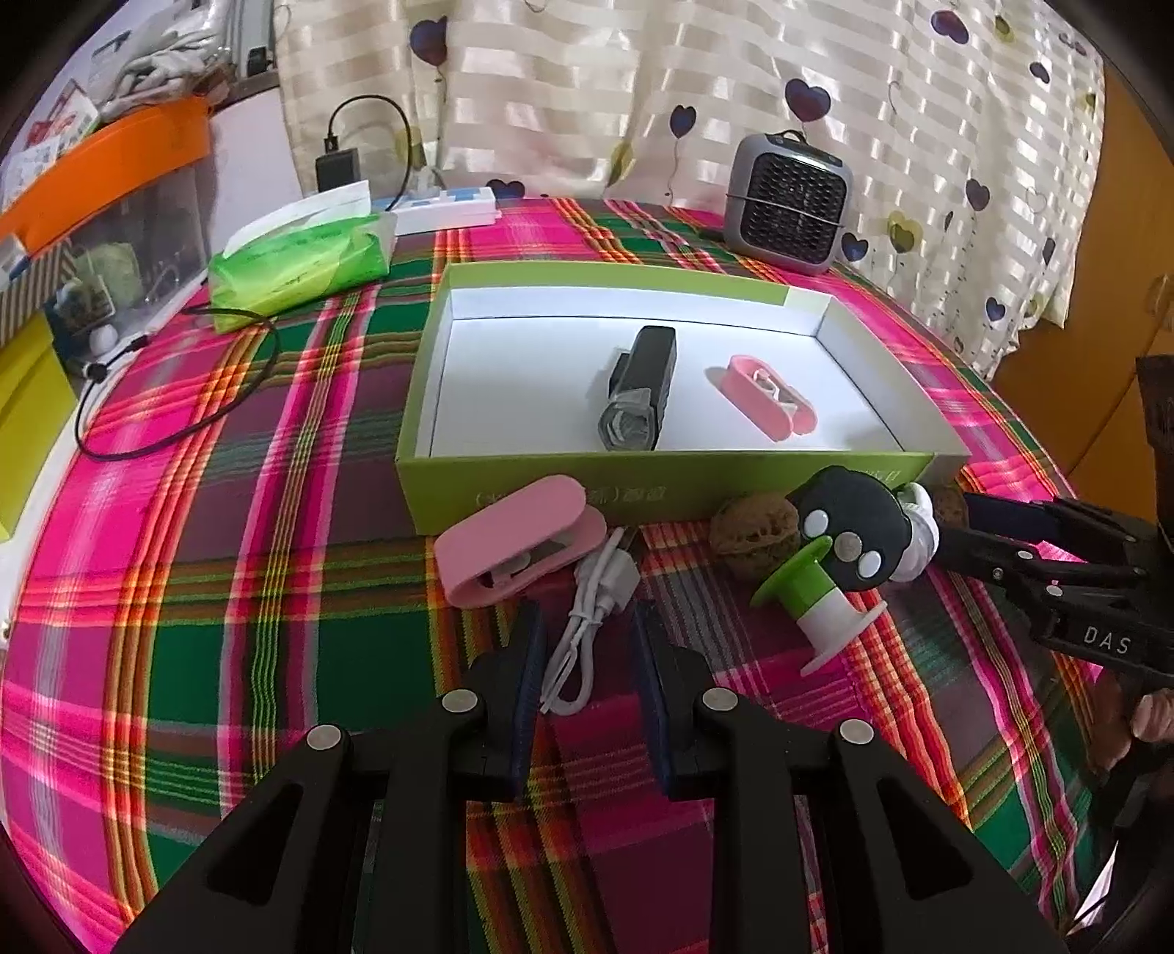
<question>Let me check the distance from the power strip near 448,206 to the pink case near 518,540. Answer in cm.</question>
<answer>37.2</answer>
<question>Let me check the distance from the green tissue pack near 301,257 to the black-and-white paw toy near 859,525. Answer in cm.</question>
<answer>34.9</answer>
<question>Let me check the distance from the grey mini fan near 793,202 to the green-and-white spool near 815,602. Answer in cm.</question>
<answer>38.8</answer>
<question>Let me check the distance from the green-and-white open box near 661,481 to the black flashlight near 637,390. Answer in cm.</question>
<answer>4.1</answer>
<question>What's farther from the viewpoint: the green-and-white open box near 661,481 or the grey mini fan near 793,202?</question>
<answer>grey mini fan</answer>
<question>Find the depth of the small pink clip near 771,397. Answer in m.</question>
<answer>0.188</answer>
